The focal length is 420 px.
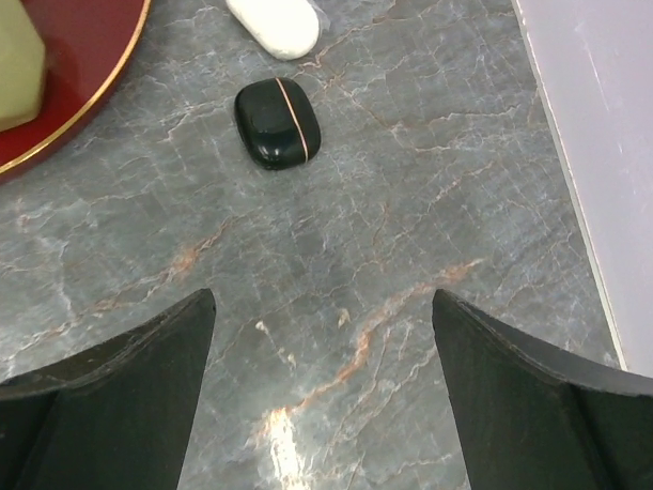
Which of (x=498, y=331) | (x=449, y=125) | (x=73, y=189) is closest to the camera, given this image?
(x=498, y=331)

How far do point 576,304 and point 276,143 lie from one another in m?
0.228

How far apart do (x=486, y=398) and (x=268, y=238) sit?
166mm

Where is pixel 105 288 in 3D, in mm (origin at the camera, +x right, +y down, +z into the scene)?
(-117, 23, 220)

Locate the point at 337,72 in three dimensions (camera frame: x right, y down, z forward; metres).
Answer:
(0.007, -0.114, 0.274)

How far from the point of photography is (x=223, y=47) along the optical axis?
0.851ft

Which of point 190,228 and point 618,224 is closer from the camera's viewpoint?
point 190,228

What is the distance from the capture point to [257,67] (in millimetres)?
262

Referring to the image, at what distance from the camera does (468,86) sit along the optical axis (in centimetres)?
29.6

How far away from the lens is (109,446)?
0.079m

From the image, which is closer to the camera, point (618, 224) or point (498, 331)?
point (498, 331)

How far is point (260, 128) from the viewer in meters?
0.231

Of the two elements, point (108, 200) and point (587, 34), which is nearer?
point (108, 200)

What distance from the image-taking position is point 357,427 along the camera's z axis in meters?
0.237

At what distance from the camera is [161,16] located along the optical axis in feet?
0.832

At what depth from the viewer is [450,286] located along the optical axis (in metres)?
0.265

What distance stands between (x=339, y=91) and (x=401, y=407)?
0.200m

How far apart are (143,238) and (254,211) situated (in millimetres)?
63

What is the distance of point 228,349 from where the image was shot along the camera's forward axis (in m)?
0.229

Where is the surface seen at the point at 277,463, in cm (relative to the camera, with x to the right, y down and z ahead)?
(-2.6, 11.8, 22.4)

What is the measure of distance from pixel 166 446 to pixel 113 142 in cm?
18.5

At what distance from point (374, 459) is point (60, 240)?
20.9 cm

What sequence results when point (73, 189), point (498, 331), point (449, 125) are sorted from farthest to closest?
point (449, 125) > point (73, 189) > point (498, 331)
